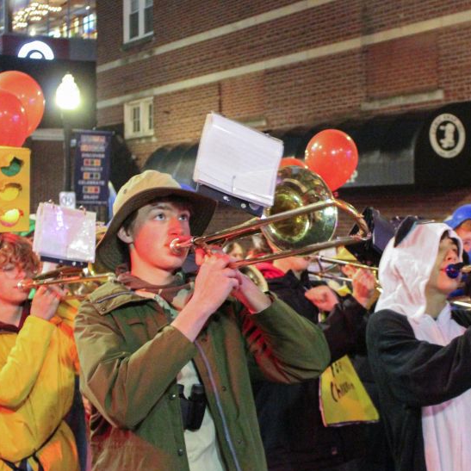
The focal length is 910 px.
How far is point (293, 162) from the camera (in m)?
5.133
